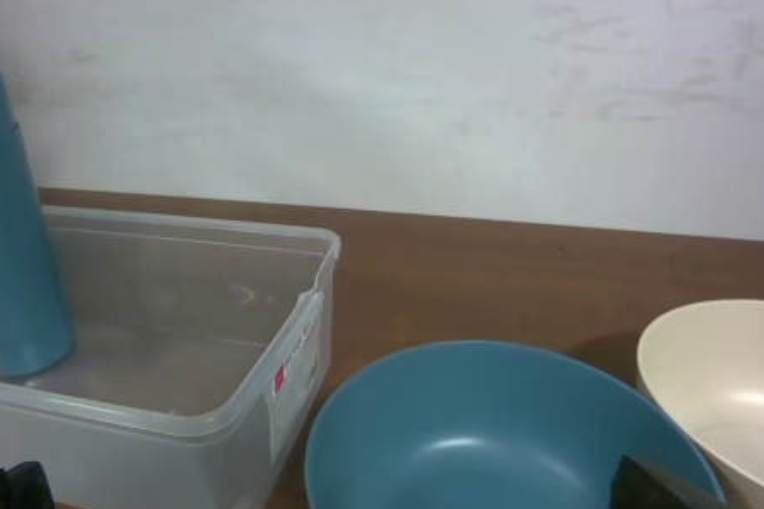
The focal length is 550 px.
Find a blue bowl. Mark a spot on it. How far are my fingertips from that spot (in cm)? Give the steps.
Where the fingertips would meet: pixel (316, 492), depth: about 9.5 cm
Blue bowl: pixel (471, 438), depth: about 31.2 cm
Ahead = object depth - fingertip depth = 31.2 - 9.5 = 21.7 cm
Right of the fingertips: about 8.7 cm
Down from the fingertips: about 5.0 cm
Straight-line distance = sqrt(ahead^2 + right^2 + down^2) = sqrt(21.7^2 + 8.7^2 + 5.0^2) = 23.9 cm
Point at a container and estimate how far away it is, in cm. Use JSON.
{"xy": [158, 421], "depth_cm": 22.5}
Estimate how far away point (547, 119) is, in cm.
53.7
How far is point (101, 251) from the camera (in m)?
0.420
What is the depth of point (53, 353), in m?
0.410
